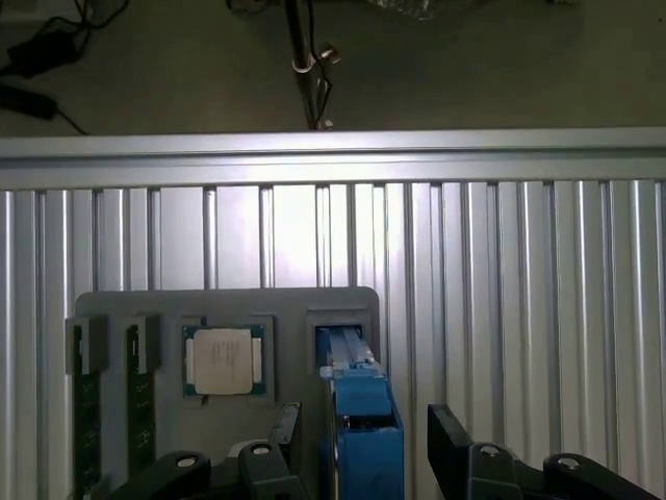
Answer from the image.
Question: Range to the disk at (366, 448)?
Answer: 12.1 centimetres.

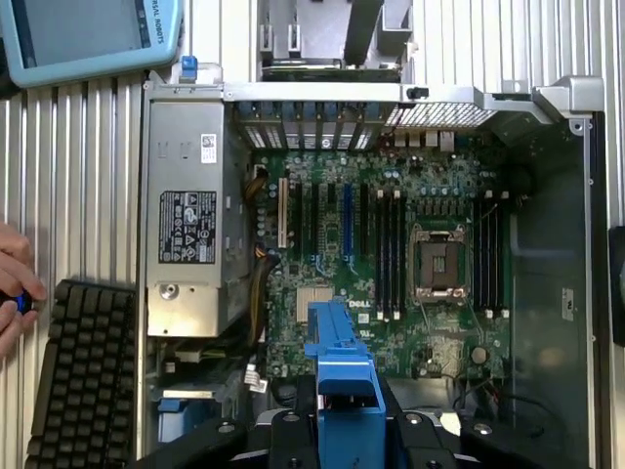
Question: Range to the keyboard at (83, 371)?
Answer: 46.9 centimetres.

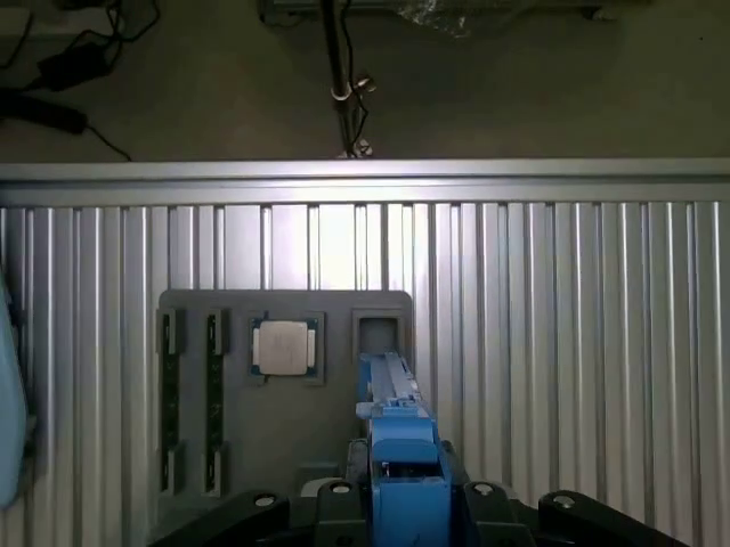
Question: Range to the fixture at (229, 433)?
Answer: 35.9 centimetres.

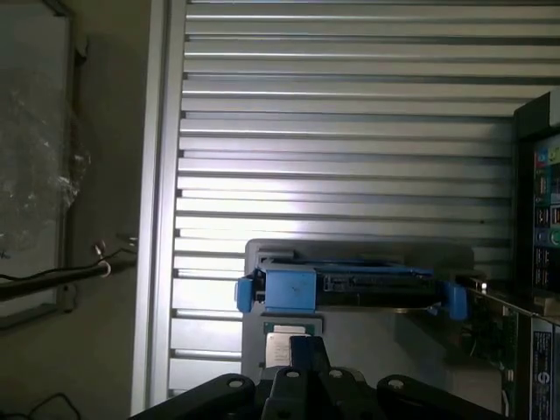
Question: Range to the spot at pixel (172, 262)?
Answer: 34.1 centimetres.

